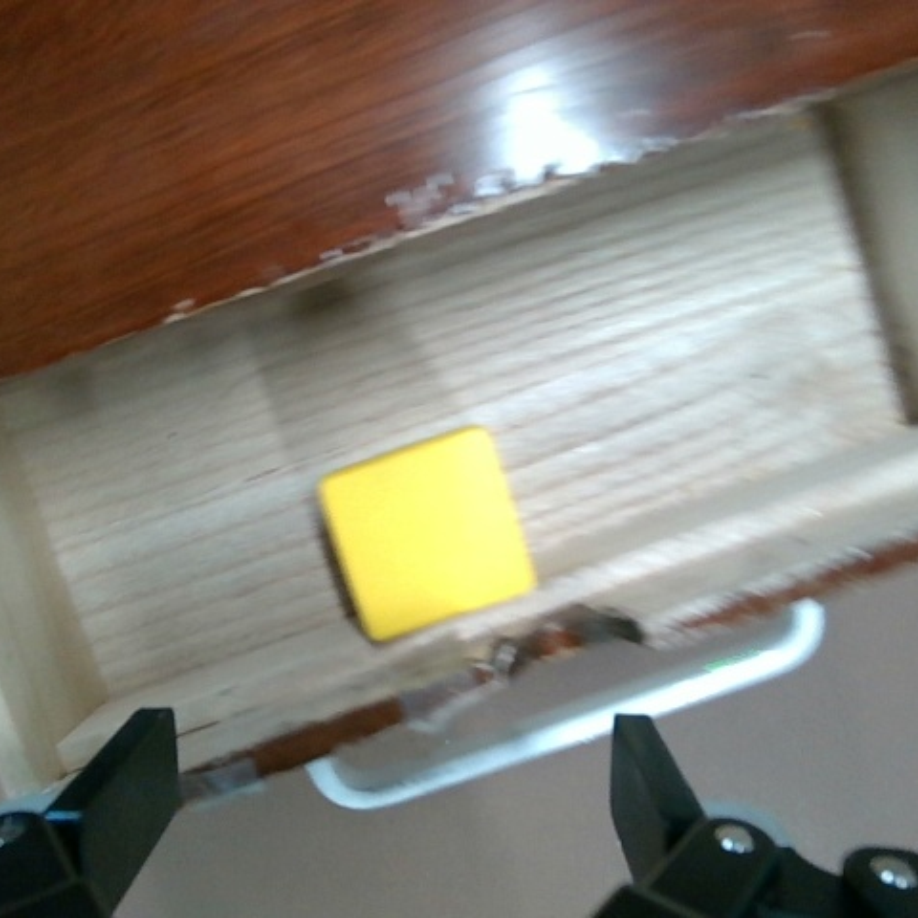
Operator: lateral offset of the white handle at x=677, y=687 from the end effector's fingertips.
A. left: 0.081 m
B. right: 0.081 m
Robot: B.
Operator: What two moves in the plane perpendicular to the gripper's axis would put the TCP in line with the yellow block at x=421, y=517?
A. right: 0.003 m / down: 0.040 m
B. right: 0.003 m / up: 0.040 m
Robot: B.
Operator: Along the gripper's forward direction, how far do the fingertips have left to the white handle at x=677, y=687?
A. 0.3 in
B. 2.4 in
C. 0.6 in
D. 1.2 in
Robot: B.
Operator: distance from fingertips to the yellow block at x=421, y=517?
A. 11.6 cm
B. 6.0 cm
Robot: B.
